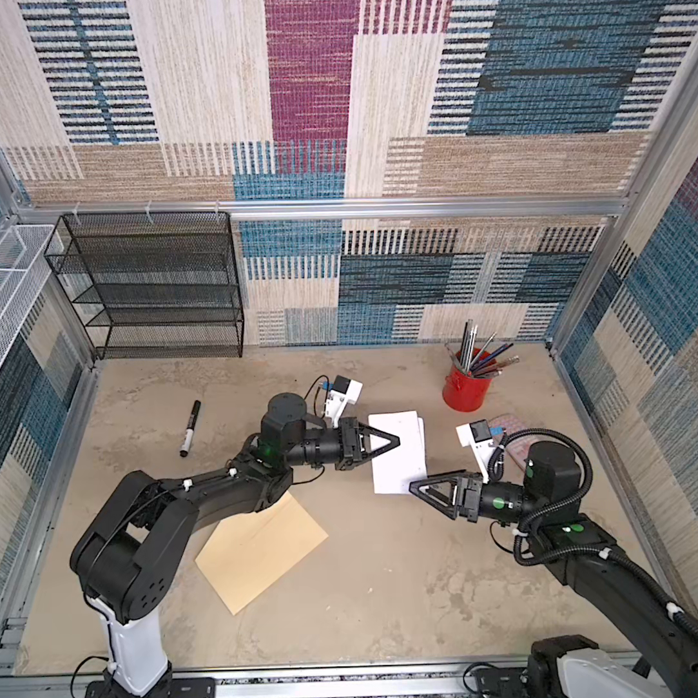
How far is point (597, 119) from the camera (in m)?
0.851
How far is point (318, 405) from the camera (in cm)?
81.5
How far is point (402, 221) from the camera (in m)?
1.012
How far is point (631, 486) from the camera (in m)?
1.005
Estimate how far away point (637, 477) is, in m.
0.986
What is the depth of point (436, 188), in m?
0.950
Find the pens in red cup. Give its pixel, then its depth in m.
(478, 359), 1.069 m
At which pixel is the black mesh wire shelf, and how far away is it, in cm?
(138, 280), 110.9 cm
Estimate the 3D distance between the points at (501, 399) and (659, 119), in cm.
58.6
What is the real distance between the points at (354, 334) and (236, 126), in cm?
56.4
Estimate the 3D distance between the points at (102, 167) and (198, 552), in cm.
72.4
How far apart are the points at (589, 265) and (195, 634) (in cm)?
109.0
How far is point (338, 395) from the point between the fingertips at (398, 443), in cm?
12.4
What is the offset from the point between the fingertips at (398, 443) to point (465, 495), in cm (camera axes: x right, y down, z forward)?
7.6, 6.5, -9.8
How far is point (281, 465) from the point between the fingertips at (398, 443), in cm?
20.0
